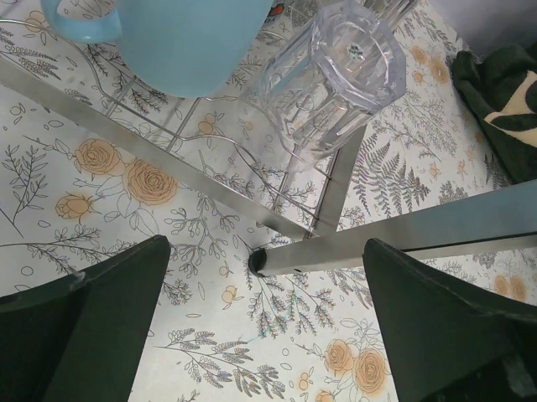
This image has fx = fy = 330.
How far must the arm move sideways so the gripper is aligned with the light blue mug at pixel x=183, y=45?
The TCP must translate sideways to align with the light blue mug at pixel x=183, y=45, by 43 mm left.
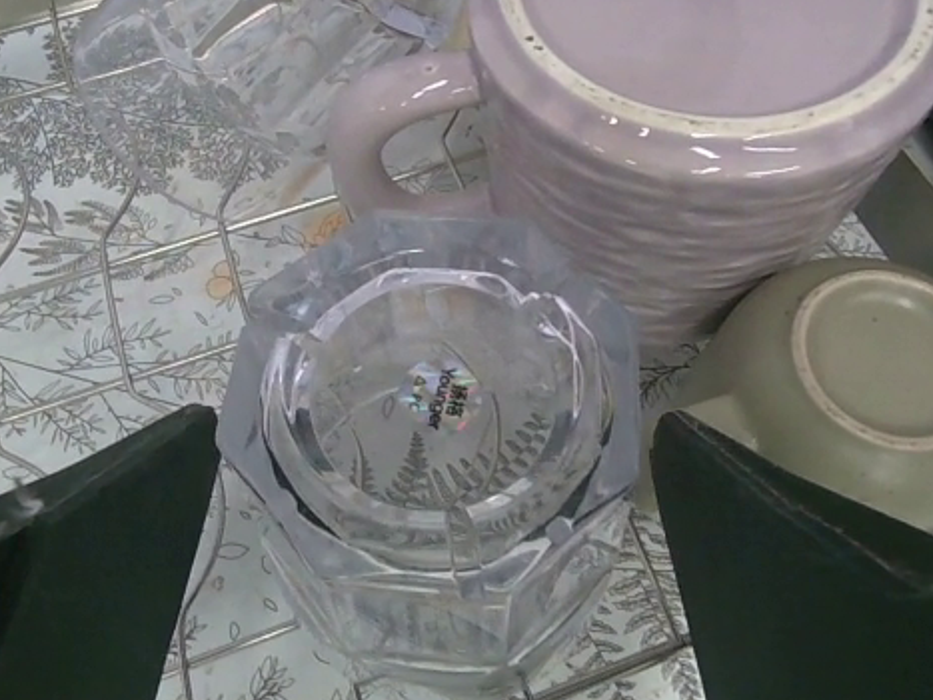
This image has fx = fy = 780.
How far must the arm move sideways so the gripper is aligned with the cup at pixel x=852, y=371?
The TCP must translate sideways to align with the cup at pixel x=852, y=371, by 84 mm right.
